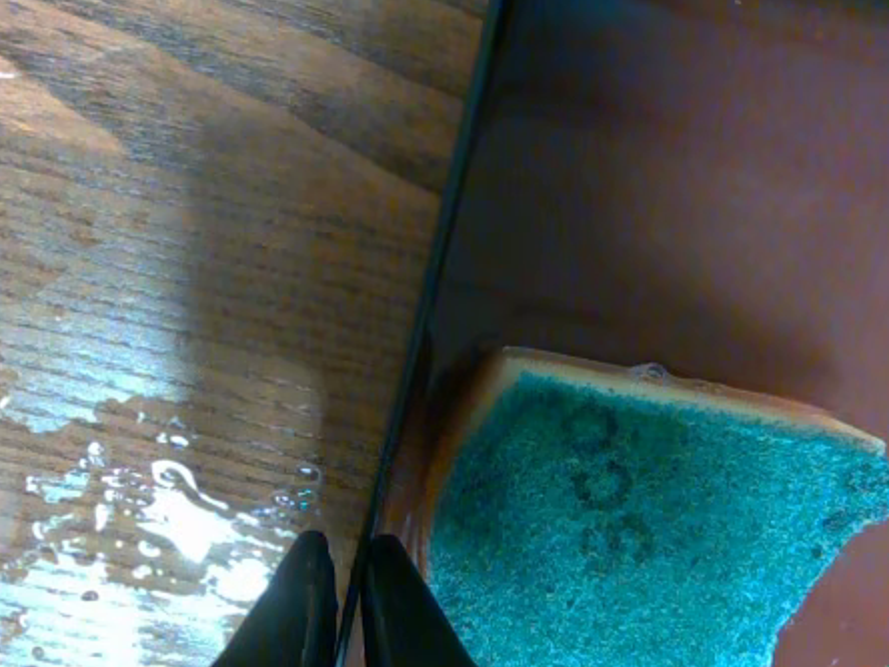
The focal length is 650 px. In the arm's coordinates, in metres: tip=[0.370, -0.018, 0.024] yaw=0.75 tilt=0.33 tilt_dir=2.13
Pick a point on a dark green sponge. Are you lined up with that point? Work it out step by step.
Dark green sponge: pixel (647, 519)
Where the gripper would land: (331, 481)
Offset right in the image ≈ 0.044 m
Offset up in the image ≈ 0.008 m, after correcting for the viewing angle (in raw pixels, the point is below the landing spot)
Image right, in the arm's axes = (cos(yaw), sin(yaw)) = (cos(0.75), sin(0.75)) = (0.732, 0.682)
Image up, in the arm's axes = (-sin(yaw), cos(yaw)) = (-0.682, 0.732)
Move = offset right × image right + offset up × image up = 0.044 × (0.732, 0.682) + 0.008 × (-0.682, 0.732) = (0.027, 0.036) m
Target = tip + move = (0.370, -0.018) + (0.027, 0.036) = (0.397, 0.018) m
Length of the move = √(0.027² + 0.036²) = 0.045 m
Lined up (within 0.02 m)? 0.045 ≥ 0.02, so no
